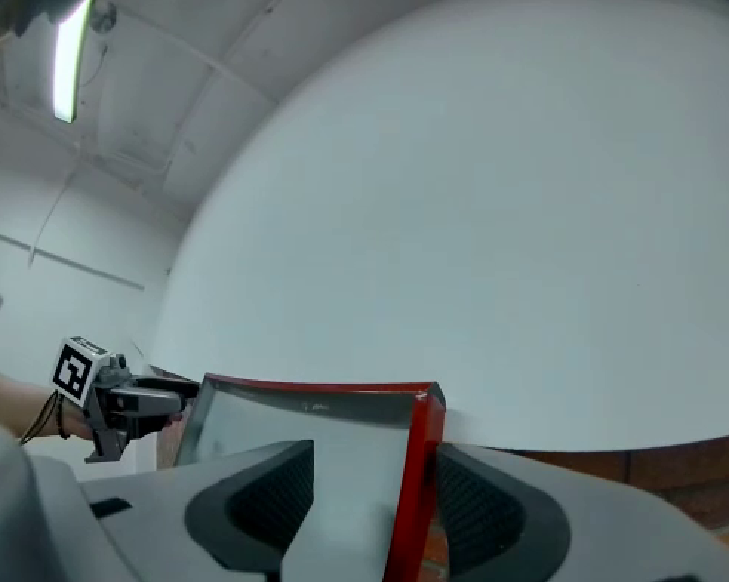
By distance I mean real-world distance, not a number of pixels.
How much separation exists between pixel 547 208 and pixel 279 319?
0.271m

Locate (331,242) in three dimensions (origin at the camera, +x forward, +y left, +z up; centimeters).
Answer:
(24.4, 3.6, 5.4)

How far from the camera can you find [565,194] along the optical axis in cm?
11.4

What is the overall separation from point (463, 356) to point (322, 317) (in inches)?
5.18

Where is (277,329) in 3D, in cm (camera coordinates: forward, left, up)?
(24.8, 10.0, -4.3)

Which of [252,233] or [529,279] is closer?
[529,279]

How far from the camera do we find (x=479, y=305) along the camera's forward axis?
0.125 meters

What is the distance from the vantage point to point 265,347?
0.252m

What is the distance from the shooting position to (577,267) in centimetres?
9.7

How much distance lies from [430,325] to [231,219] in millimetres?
710

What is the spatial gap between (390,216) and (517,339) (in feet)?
0.485

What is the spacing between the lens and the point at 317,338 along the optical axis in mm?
200

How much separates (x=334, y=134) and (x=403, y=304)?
391 millimetres

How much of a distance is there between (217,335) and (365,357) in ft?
1.162

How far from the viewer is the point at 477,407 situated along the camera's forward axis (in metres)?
0.103

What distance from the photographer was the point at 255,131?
1383 millimetres

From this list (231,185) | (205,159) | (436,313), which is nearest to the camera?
(436,313)

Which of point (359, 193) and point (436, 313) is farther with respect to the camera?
point (359, 193)

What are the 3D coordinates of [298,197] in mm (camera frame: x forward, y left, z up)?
(354, 107, 153)

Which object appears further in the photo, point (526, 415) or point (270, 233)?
point (270, 233)

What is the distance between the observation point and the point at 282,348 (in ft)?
0.754

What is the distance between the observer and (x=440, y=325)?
136 millimetres

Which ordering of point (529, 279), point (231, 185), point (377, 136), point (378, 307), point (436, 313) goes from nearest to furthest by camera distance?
point (529, 279) < point (436, 313) < point (378, 307) < point (377, 136) < point (231, 185)
